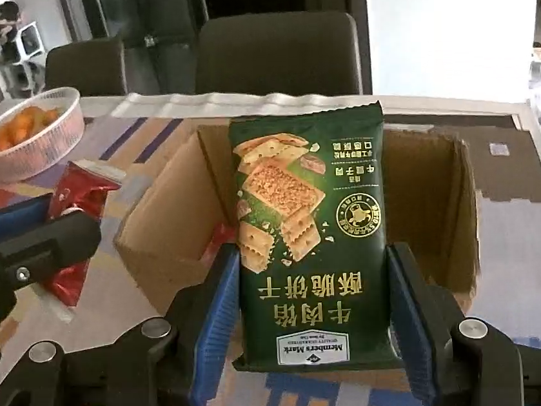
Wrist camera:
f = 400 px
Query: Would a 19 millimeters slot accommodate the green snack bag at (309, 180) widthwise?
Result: nope
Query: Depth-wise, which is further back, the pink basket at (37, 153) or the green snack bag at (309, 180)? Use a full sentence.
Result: Of the pink basket at (37, 153) and the green snack bag at (309, 180), the one farther from the camera is the pink basket.
